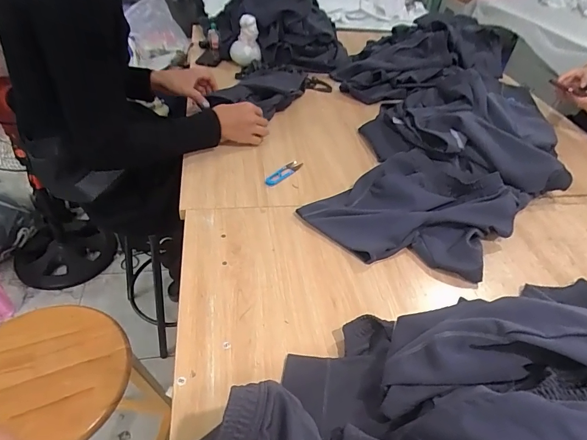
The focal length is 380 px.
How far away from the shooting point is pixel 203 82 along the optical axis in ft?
3.290

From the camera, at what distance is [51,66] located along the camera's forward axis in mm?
1033

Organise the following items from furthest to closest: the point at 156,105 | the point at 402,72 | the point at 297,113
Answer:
the point at 156,105 > the point at 402,72 > the point at 297,113

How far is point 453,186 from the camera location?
818 millimetres

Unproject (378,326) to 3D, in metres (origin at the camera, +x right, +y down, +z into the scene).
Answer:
(0.123, 0.155, 0.552)

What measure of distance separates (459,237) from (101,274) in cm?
132.2

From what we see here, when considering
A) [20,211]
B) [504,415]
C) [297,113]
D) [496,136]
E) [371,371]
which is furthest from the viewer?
[20,211]

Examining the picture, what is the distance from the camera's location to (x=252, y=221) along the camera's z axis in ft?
2.441

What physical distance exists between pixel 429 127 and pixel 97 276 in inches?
50.97

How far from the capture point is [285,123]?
40.06 inches

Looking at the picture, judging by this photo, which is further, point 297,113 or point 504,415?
point 297,113

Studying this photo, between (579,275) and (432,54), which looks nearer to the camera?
(579,275)

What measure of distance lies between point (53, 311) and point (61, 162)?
0.959 feet

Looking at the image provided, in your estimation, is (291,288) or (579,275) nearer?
(291,288)

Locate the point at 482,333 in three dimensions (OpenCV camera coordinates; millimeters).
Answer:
(213, 129, 430)

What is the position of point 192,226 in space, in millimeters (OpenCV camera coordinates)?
(-193, 12, 727)

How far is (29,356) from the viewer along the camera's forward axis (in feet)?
2.153

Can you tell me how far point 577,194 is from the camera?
90.5 cm

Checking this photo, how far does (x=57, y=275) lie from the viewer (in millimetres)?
1448

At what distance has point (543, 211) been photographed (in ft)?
2.766

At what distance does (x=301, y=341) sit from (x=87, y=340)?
1.331ft

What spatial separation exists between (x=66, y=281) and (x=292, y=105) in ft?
3.561

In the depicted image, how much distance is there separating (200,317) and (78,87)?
0.813 metres
